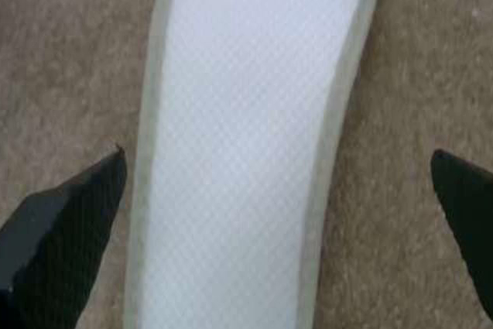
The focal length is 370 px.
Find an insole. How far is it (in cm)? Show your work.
Location: (249, 142)
Edges: (138, 124), (333, 162)
Apparent size = √((333 - 138)² + (162 - 124)²) = 199 px
Physical size ≈ 9.3 cm
Distance = focal length × physical size / apparent size = 370 × 9.3 / 199 = 17.3 cm
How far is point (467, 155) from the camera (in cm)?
16.1
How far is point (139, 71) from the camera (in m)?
0.25
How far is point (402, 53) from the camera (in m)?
0.18
